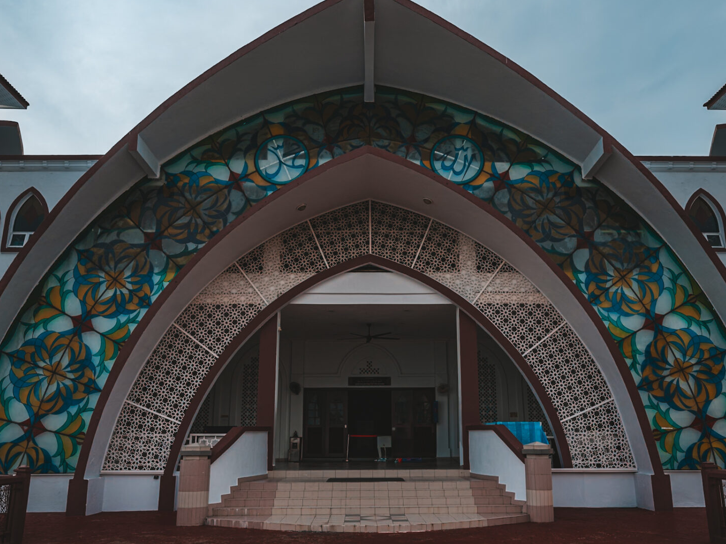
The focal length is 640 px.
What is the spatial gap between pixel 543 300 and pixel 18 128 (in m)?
8.88

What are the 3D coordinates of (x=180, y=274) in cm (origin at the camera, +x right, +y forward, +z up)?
(-255, 900, -3)

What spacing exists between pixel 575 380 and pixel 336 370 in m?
5.66

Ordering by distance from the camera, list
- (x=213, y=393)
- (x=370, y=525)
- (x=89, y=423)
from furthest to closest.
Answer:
1. (x=213, y=393)
2. (x=89, y=423)
3. (x=370, y=525)

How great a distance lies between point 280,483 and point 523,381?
6.44m

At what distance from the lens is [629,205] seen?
9.45 m

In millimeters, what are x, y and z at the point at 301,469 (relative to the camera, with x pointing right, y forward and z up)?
(-931, 9806, -3021)

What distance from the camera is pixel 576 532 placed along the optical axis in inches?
270

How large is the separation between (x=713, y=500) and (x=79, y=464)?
7.48m

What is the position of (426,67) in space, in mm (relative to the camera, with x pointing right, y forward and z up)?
(946, 9485, 3036)

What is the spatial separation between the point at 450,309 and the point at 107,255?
5.28 meters

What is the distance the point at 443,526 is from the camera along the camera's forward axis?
23.4 ft

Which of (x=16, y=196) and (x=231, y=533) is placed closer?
(x=231, y=533)

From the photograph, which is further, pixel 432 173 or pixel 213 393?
pixel 213 393

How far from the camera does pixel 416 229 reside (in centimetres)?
1013

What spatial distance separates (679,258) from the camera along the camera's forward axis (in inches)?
365

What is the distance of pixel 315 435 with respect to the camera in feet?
43.8

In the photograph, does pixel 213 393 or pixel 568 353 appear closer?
pixel 568 353

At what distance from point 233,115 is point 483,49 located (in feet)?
12.5

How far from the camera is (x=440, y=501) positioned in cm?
800

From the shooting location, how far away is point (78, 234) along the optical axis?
932 centimetres

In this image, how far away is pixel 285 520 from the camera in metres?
7.45

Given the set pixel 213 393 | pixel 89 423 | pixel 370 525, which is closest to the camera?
pixel 370 525
